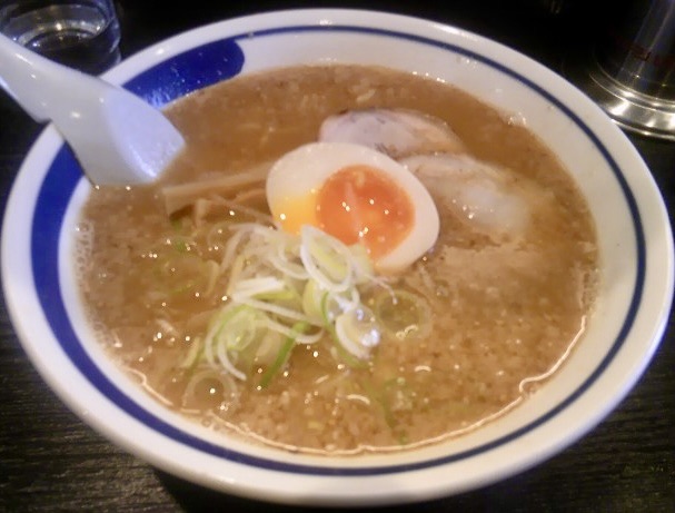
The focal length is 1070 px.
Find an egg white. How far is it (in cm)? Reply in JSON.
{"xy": [335, 158], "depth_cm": 34.3}
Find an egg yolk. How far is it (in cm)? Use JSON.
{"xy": [365, 209], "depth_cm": 33.1}
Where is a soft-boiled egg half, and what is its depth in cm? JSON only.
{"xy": [355, 200], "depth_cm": 33.3}
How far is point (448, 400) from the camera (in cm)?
29.2
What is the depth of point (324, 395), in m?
0.293
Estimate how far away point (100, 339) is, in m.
0.298
